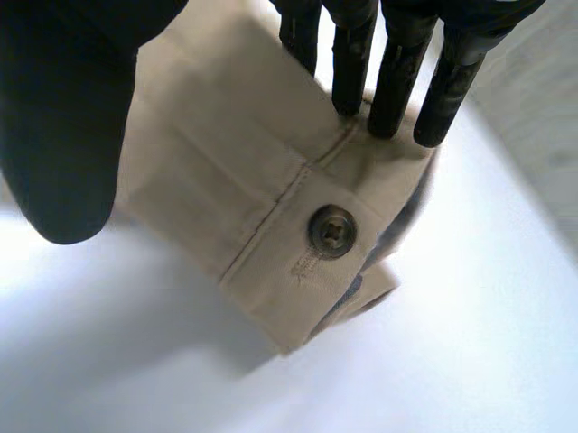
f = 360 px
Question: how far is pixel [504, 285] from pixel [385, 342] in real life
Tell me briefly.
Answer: Roughly 9.2 inches in a straight line.

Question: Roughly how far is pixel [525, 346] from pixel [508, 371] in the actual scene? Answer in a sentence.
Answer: My estimate is 2.2 inches.

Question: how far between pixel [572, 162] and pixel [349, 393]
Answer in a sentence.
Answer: It's about 23.6 inches.

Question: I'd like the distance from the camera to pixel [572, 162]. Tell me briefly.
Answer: Roughly 23.2 inches from the viewpoint.

